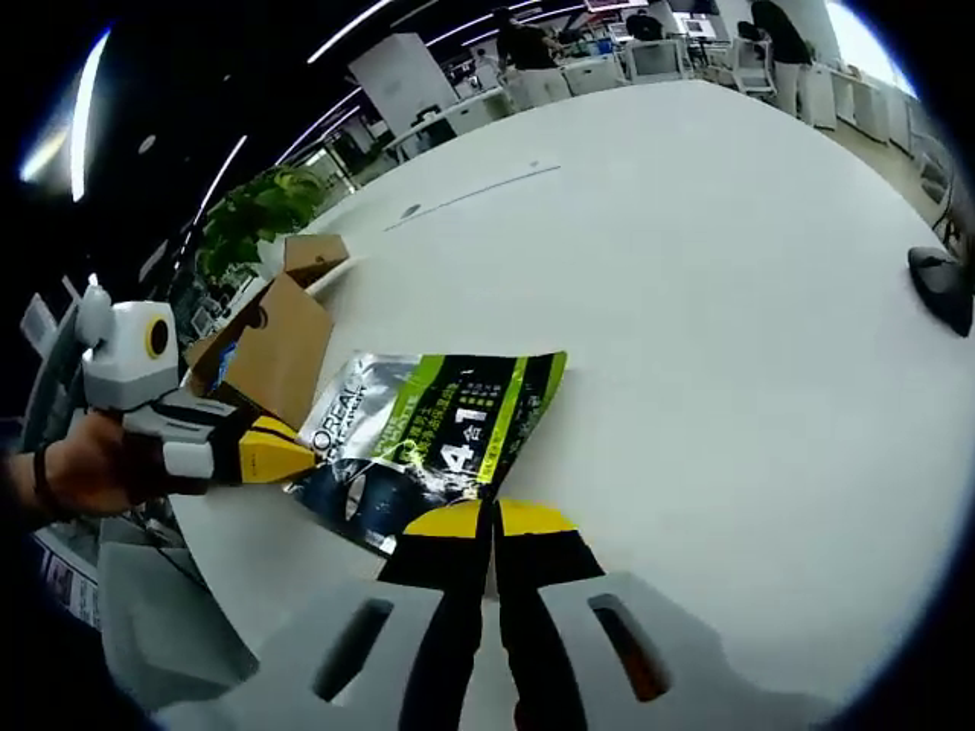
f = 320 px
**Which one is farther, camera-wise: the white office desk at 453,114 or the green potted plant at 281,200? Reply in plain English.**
The white office desk is the more distant one.

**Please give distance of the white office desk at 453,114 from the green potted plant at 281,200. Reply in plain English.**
About 263.8 cm apart.

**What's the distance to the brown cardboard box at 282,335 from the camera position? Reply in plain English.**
25.5 cm, roughly.

